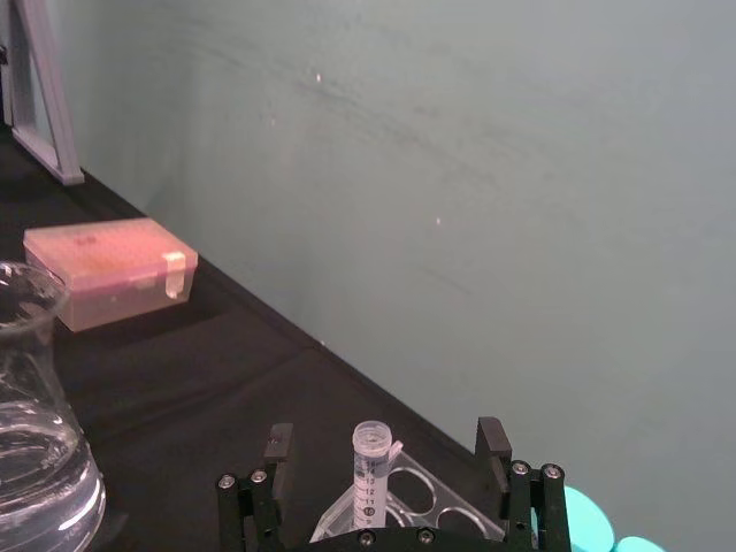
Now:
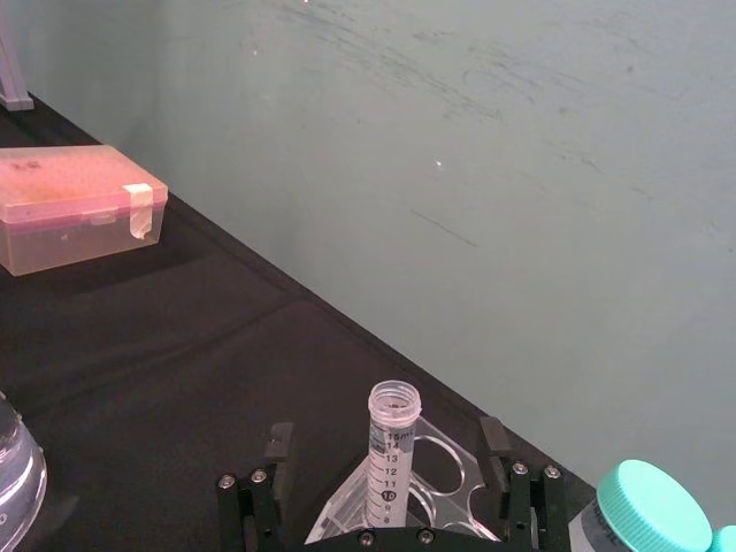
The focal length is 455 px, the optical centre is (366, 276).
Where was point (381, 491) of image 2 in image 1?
[363, 508]
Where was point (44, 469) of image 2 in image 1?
[104, 491]
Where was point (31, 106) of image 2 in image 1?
[82, 180]
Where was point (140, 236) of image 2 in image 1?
[174, 295]
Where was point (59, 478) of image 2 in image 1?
[113, 499]
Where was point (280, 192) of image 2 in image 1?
[294, 245]
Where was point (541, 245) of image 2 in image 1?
[533, 295]
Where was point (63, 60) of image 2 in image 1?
[102, 126]
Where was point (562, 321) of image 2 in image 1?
[556, 366]
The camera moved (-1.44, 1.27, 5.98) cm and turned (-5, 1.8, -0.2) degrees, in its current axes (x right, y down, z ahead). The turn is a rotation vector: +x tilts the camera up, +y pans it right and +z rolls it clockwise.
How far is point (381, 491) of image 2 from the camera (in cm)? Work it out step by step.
In image 1: (363, 508)
Lens distortion: small
Without the rotation = (363, 508) rotated by (5, -1.8, 0.2) degrees = (348, 460)
Disparity in x = 348 − 381 = -33 px
Pixels from centre = 348 − 366 = -18 px
Depth = (focal length × move right − pixels from centre × move ahead) ÷ disparity = (455 × (-1.44) − (-18) × 5.98) ÷ (-33) = (-655.2 − (-107.64)) ÷ (-33) = -547.56 ÷ (-33) = 16.6 cm
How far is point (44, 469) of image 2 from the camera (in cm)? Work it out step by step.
In image 1: (104, 491)
Lens distortion: small
Without the rotation = (104, 491) rotated by (5, -1.8, 0.2) degrees = (94, 447)
Disparity in x = 94 − 44 = 50 px
Pixels from centre = 94 − 366 = -272 px
Depth = (focal length × move right − pixels from centre × move ahead) ÷ disparity = (455 × (-1.44) − (-272) × 5.98) ÷ 50 = (-655.2 − (-1626.56)) ÷ 50 = 971.36 ÷ 50 = 19.4 cm
